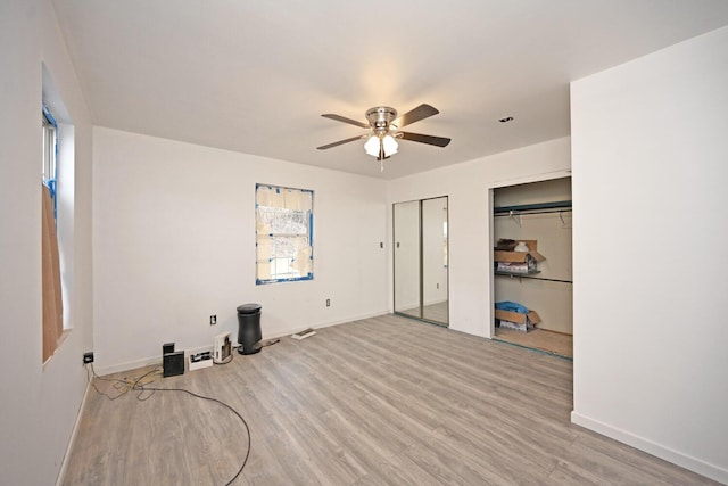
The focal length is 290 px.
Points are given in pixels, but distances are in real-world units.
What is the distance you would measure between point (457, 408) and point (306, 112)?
2944 mm

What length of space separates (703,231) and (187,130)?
4380 mm

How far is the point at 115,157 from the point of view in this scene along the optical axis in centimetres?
315

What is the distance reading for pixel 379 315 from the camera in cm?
546

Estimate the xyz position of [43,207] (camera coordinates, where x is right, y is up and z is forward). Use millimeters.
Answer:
(-1776, 196, 1607)

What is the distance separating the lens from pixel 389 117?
8.35 ft

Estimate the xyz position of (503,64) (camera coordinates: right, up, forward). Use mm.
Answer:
(971, 1245, 2020)

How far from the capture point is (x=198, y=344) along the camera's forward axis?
362cm

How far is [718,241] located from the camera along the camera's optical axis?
67.1 inches

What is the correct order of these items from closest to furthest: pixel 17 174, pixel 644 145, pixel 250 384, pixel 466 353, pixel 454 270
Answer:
pixel 17 174 → pixel 644 145 → pixel 250 384 → pixel 466 353 → pixel 454 270

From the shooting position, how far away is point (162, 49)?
184cm

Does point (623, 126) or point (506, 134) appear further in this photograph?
point (506, 134)

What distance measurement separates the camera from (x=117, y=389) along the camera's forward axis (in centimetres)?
276

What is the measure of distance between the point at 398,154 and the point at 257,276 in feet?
8.60

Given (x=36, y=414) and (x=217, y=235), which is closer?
(x=36, y=414)

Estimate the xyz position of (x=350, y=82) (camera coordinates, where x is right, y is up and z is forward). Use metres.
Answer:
(-0.10, 1.23, 2.22)

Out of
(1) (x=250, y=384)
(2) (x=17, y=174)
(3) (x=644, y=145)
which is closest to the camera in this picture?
(2) (x=17, y=174)

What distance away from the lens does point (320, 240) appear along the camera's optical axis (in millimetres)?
4723

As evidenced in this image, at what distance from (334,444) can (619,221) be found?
8.29 ft

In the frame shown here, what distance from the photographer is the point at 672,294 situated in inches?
72.7

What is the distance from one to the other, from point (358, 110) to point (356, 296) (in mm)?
3339

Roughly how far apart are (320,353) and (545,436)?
2423 mm

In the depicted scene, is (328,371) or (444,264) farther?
(444,264)
